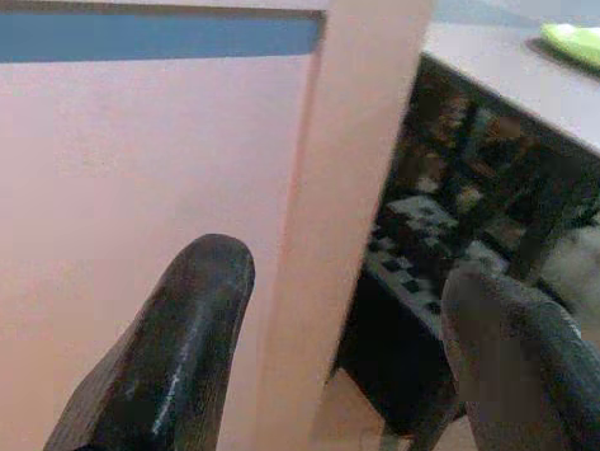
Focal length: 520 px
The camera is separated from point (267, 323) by 598mm.
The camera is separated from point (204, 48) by 376mm.
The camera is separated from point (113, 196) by 413mm.
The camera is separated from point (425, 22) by 440mm.
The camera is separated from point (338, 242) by 568mm.
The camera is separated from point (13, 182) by 370mm.
